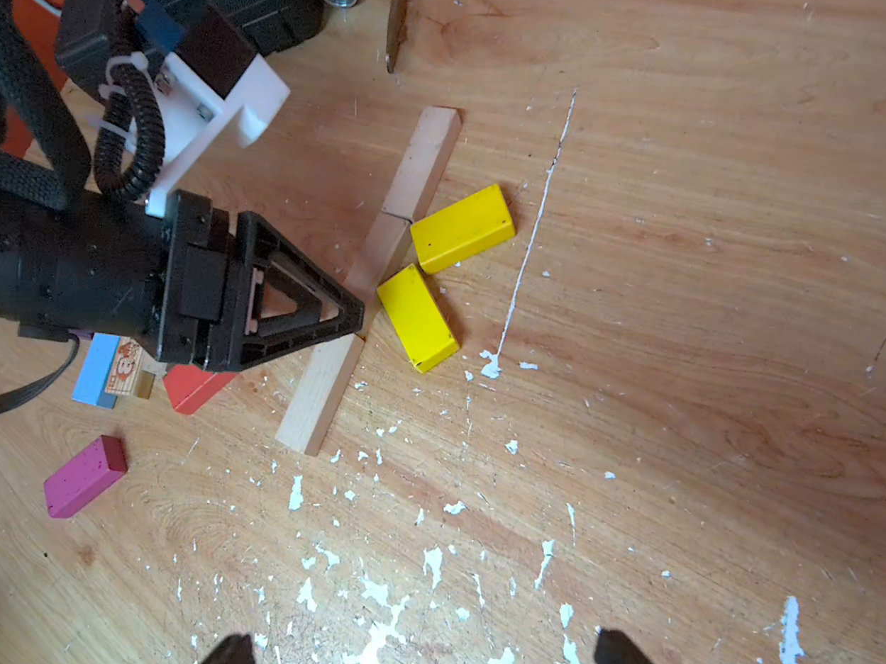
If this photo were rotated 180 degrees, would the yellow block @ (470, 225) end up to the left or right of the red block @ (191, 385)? left
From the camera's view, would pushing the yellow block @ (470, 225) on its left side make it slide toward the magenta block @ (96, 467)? no
